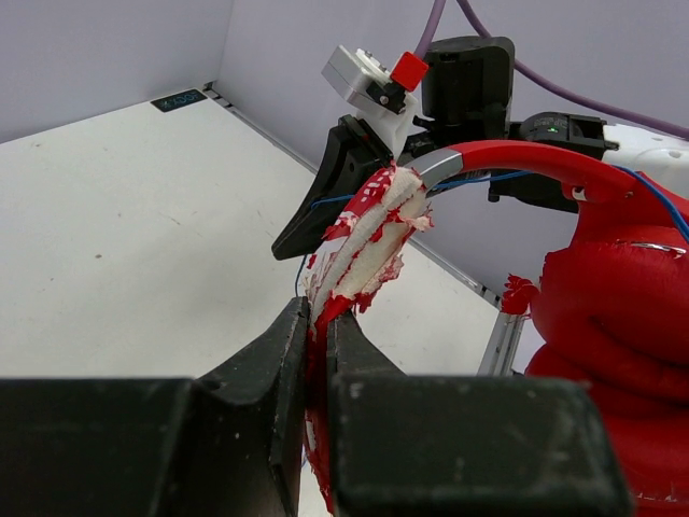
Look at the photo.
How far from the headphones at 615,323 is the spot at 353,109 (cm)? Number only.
66.7
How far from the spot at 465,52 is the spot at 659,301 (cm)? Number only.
23.9
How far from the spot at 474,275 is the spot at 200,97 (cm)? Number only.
61.8
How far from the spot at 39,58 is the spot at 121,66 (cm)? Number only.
12.7
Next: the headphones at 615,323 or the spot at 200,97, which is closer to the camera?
headphones at 615,323
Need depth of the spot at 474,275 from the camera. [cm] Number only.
81.3
